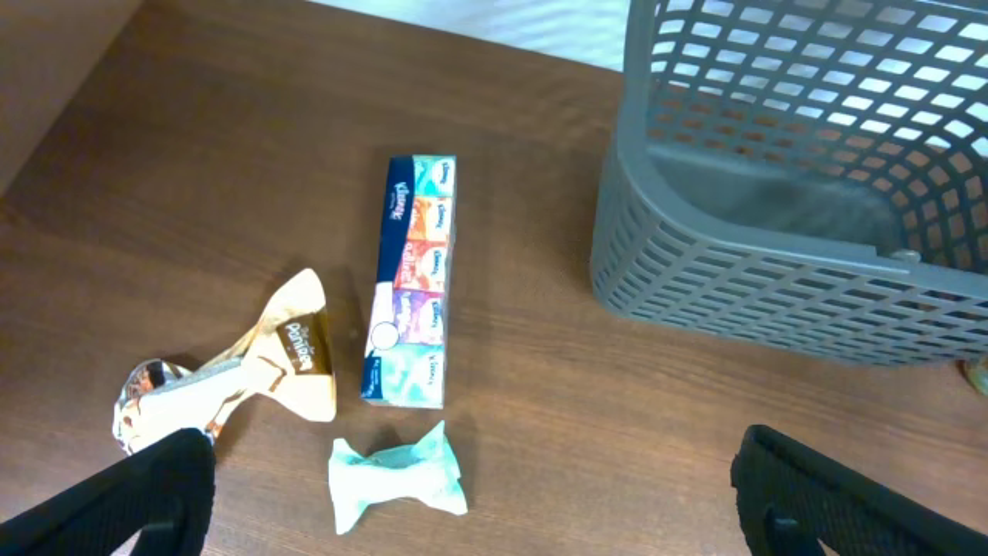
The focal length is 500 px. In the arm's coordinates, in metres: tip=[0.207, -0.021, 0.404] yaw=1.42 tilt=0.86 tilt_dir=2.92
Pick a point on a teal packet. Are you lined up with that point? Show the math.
Teal packet: at (409, 471)
Spot straight below the gripper: (457, 482)
Gap right in the picture ≈ -0.042 m
Gap up in the picture ≈ 0.009 m
Picture right, in the arm's axes = (cos(yaw), sin(yaw)) = (cos(1.42), sin(1.42)) = (0.150, 0.989)
Picture up, in the arm's axes = (-sin(yaw), cos(yaw)) = (-0.989, 0.150)
Move = gap right × picture right + gap up × picture up = -0.042 × (0.150, 0.989) + 0.009 × (-0.989, 0.150) = (-0.015, -0.040) m
New position = tip + move = (0.207, -0.021) + (-0.015, -0.040) = (0.192, -0.061) m
Length of the move = √((-0.015)² + (-0.040)²) = 0.043 m
Lined up (within 0.02 m)? 0.043 ≥ 0.02, so no
